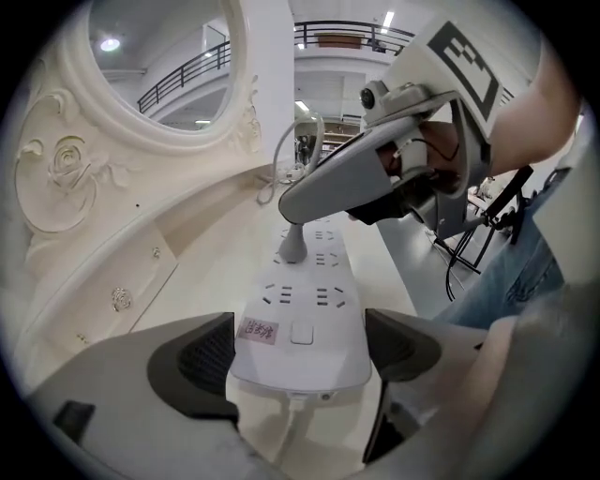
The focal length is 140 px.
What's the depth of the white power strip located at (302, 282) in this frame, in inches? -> approximately 4.4 in
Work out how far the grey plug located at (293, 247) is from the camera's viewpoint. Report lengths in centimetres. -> approximately 12.3 cm
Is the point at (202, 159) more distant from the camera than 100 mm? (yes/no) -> yes
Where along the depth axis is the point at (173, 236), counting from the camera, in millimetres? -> approximately 218 mm
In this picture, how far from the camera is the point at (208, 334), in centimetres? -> approximately 5.8 cm
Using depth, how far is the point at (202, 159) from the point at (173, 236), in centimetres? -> approximately 19.6 cm
